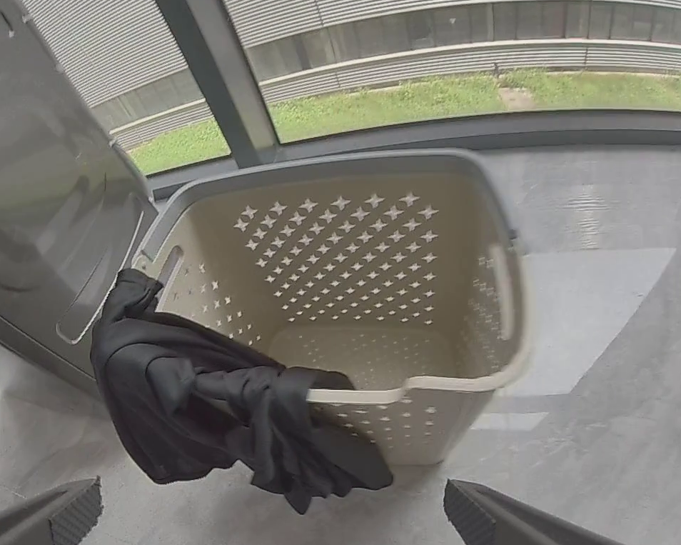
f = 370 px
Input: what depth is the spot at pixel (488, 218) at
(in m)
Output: Roughly 0.359m
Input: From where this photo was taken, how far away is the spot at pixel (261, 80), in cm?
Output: Roughly 87.6cm
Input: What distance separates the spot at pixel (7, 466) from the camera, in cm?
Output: Roughly 57.6cm
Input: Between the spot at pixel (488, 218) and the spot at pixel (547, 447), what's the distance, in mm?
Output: Roughly 368mm
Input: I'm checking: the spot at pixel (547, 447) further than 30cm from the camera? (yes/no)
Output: Yes
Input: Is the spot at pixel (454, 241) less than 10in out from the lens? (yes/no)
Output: No
